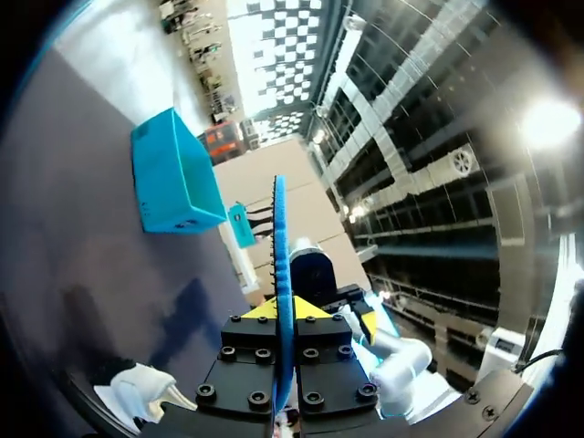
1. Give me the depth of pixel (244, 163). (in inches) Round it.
104 in
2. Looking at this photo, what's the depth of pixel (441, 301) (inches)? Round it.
164 in
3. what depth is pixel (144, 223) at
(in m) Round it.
0.35 m
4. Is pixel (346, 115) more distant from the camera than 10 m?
No
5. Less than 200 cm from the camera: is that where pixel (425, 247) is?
No
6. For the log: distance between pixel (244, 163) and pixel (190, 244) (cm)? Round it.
226 cm
